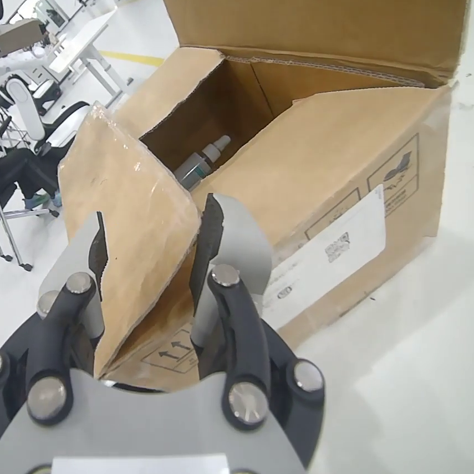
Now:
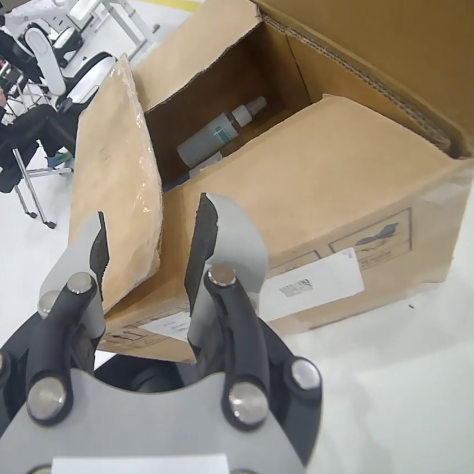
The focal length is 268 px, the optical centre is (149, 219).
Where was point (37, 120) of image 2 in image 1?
[16, 163]
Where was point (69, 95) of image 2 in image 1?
[48, 140]
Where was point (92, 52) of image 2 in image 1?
[71, 102]
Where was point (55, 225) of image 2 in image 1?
[31, 267]
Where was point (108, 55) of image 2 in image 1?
[85, 104]
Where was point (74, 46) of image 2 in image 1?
[53, 96]
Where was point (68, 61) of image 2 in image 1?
[47, 109]
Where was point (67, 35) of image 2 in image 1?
[46, 86]
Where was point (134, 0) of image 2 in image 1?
[109, 57]
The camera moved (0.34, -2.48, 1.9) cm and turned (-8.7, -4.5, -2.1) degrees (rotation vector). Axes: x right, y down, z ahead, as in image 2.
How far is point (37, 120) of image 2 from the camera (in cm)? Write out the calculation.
Same point in image 1: (16, 163)
Lens distortion: small
With the camera's turn undone = (16, 163) rotated by (8.7, 4.5, 2.1) degrees = (39, 117)
Shift in y = 117 - 120 = -3 px, too small to triangulate
Depth ≈ 191.8 cm
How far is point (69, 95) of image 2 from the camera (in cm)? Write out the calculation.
Same point in image 1: (48, 140)
Lens distortion: small
With the camera's turn undone = (48, 140) rotated by (8.7, 4.5, 2.1) degrees = (70, 93)
Shift in y = 93 - 95 = -2 px, too small to triangulate
Depth ≈ 219.5 cm
